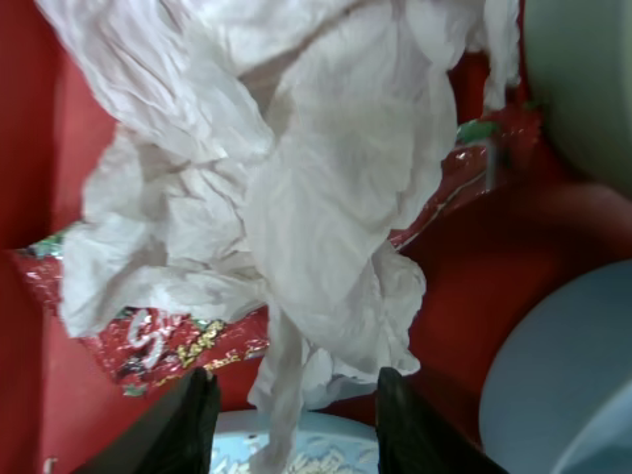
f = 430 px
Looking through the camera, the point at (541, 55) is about 99 mm away.
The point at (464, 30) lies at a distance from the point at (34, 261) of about 118 mm.
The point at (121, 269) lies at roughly 96 mm from the camera.
